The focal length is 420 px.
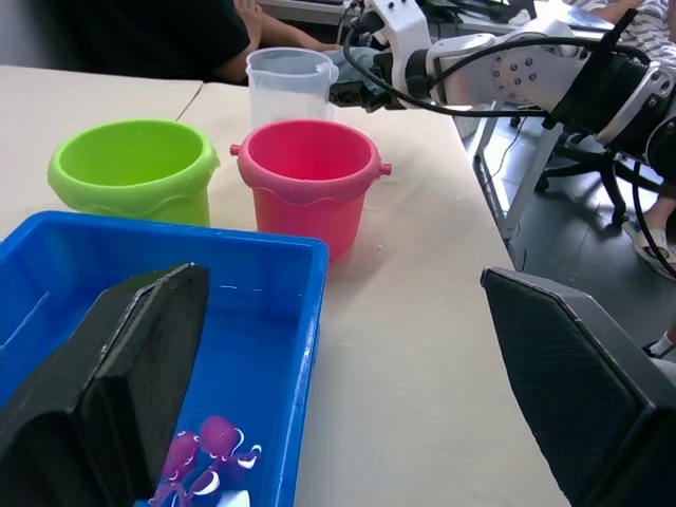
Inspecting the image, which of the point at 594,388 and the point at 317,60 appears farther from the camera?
the point at 317,60

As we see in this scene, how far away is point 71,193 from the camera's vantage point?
0.299m

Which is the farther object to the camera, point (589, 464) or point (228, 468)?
point (228, 468)

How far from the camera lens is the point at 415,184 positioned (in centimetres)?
50.9

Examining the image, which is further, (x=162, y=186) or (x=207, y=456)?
(x=162, y=186)

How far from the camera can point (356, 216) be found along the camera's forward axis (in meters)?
0.358

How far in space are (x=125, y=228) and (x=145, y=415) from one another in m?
0.253

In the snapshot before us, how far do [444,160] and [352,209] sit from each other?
0.275 metres

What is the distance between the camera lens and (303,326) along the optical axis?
22.7 centimetres

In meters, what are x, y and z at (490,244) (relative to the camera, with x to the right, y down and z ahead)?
(0.163, -0.007, 0.429)

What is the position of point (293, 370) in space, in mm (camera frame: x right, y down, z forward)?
(-20, 59, 207)

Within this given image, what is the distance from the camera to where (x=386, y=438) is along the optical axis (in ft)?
0.858

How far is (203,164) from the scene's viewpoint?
32.2 centimetres

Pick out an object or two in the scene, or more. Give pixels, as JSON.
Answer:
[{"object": "tub", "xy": [285, 316]}]

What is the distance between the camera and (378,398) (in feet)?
0.926

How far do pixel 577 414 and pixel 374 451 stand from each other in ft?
0.694

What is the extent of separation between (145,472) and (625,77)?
0.397 m

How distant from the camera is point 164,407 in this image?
0.069m
